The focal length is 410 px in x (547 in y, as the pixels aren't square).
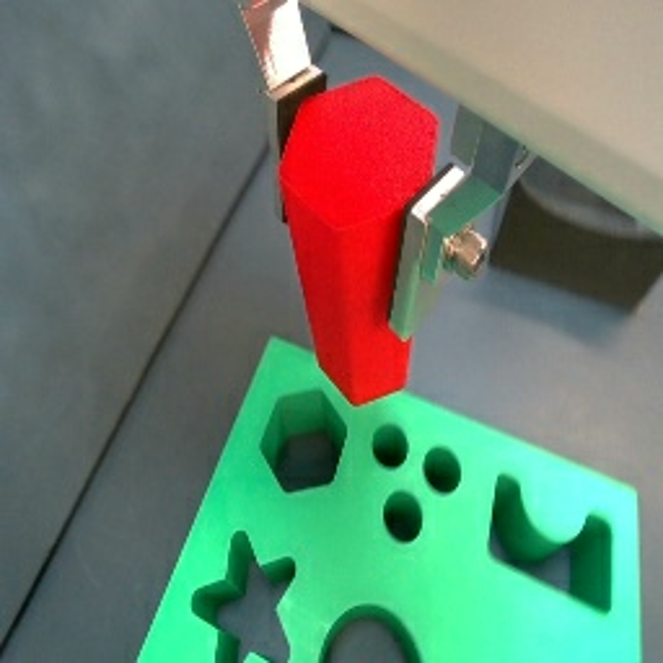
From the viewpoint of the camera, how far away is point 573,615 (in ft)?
0.666

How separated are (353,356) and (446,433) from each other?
0.117 meters

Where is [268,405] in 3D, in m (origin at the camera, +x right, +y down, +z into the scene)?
(-0.036, 0.034, 0.260)

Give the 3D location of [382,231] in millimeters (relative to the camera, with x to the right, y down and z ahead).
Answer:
(16, -22, 114)

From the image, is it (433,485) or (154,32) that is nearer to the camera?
(433,485)

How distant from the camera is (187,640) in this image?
0.676 feet

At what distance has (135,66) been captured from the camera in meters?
0.340

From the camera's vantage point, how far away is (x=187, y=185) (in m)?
0.369

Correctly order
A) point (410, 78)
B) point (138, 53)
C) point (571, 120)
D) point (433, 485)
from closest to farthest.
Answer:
point (571, 120) → point (433, 485) → point (138, 53) → point (410, 78)

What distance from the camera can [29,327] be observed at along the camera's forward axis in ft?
0.890

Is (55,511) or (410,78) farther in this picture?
(410,78)

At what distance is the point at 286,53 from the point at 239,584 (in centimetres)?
21.8

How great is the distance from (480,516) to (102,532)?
249mm

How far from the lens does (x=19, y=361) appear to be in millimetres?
265

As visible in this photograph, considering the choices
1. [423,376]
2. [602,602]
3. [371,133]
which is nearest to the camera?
[371,133]

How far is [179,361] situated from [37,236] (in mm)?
119

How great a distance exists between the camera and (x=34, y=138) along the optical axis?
28.4 centimetres

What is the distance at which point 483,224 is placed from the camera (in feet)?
1.257

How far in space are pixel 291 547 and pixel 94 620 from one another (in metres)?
0.142

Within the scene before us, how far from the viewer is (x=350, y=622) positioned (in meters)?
0.247

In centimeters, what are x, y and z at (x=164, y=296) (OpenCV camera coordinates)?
(-13.5, -2.4, 34.4)

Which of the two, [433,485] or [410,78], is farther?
[410,78]

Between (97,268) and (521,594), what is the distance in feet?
1.060
